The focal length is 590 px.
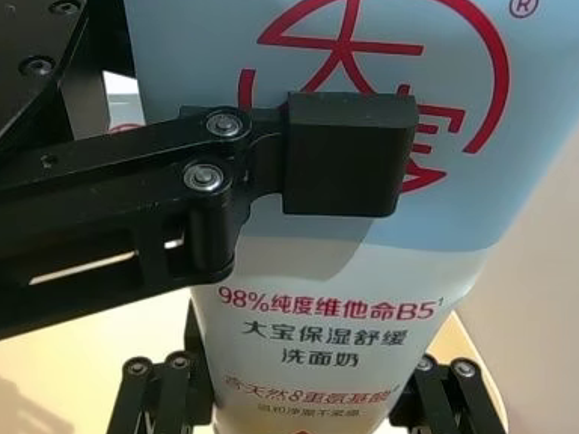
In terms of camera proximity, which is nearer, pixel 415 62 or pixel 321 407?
pixel 415 62

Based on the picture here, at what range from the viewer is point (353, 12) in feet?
0.268

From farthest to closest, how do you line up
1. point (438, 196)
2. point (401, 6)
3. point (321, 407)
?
point (321, 407) → point (438, 196) → point (401, 6)

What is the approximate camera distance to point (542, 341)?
377mm

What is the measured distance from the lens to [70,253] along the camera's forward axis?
0.077 meters

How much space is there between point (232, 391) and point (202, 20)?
9.1 centimetres

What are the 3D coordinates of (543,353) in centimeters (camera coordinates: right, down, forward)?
(15.7, 8.5, 37.6)

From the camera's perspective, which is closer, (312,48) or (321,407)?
(312,48)

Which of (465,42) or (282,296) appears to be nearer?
(465,42)

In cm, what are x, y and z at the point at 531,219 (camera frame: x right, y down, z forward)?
(15.2, 0.1, 38.1)

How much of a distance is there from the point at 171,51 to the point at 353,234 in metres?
0.046

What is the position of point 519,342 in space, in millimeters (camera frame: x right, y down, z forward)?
(148, 81, 390)

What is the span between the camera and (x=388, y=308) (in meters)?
0.122

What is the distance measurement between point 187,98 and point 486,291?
35.8 centimetres

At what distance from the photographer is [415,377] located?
15.1cm

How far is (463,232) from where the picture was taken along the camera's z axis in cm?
11.1

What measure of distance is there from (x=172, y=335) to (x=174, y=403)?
0.888ft

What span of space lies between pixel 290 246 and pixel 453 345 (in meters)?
0.344

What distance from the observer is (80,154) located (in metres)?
0.086

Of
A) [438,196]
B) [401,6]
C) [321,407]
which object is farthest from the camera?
[321,407]

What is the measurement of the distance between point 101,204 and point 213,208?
0.016m

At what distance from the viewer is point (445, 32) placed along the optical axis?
0.083 m

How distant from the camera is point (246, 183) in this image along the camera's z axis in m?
0.095
